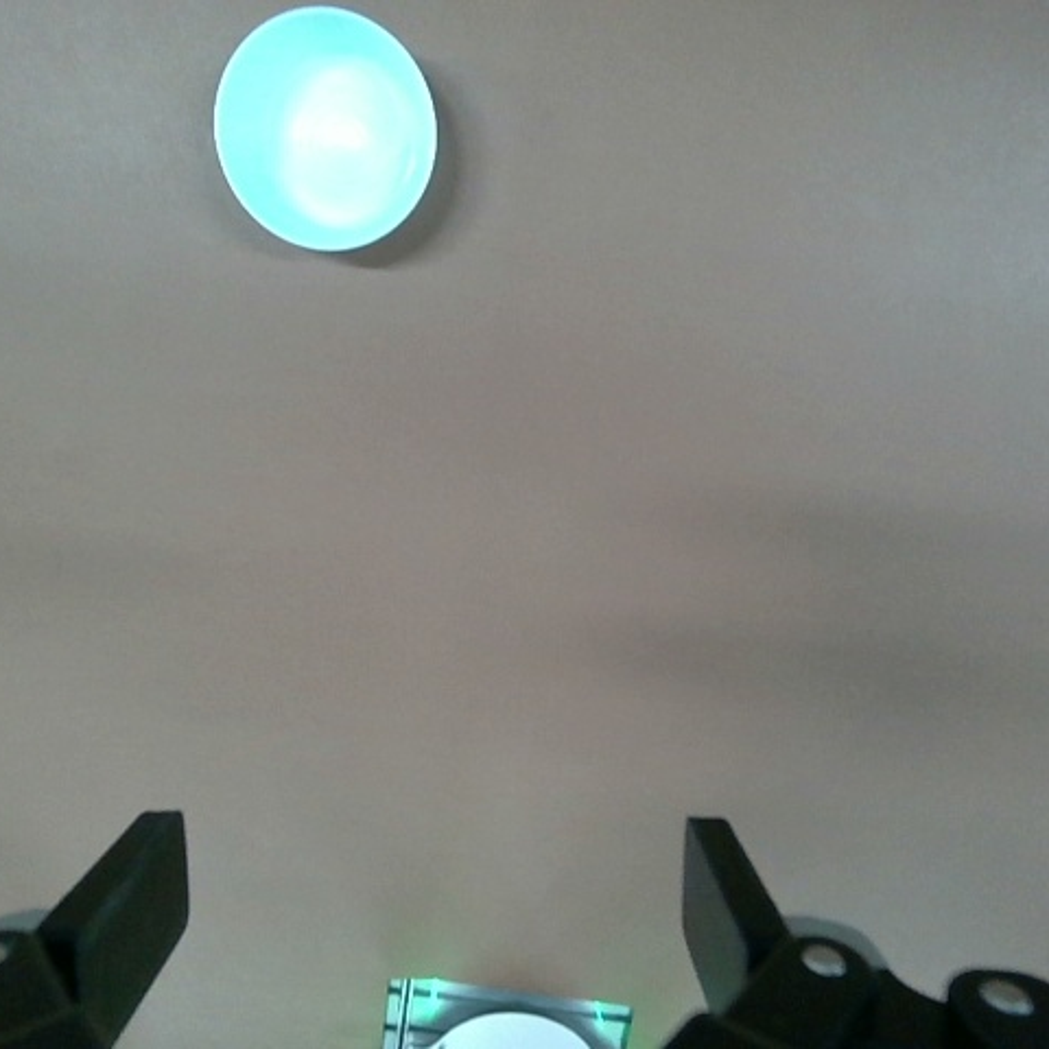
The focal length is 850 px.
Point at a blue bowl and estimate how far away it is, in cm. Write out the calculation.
Pixel: (326, 110)
Endpoints: (215, 128), (435, 128)
Size in the image = 435 - 215 = 220 px
True size ≈ 12.0 cm
Depth = focal length × true size / size in the image = 850 × 12.0 / 220 = 46.4 cm
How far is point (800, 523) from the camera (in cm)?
54.2
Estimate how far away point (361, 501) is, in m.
0.55
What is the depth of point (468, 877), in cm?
62.2
